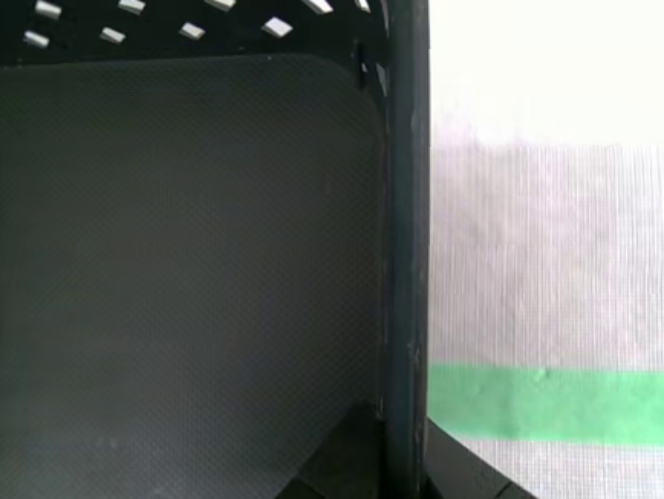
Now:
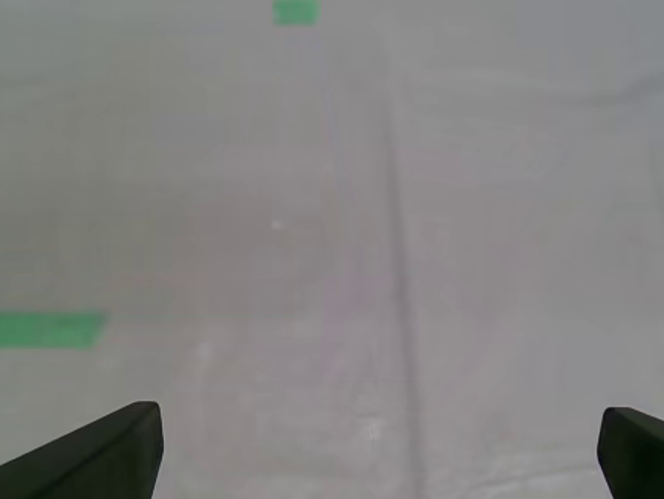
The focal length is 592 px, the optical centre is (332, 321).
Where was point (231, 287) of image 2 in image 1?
out of view
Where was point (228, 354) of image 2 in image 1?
out of view
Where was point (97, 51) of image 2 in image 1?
out of view
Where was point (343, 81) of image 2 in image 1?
out of view
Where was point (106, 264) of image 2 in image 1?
out of view
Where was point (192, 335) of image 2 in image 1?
out of view
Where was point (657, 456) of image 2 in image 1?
on the gripper
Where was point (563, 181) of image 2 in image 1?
out of view
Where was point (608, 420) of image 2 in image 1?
on the gripper
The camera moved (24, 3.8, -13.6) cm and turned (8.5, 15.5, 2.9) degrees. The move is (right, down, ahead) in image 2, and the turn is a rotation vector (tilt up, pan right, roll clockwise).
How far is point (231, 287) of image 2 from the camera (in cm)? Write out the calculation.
In image 1: out of view, so can't triangulate
Depth ≈ 31.7 cm
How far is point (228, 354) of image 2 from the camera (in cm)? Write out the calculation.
In image 1: out of view, so can't triangulate
Depth ≈ 30.5 cm
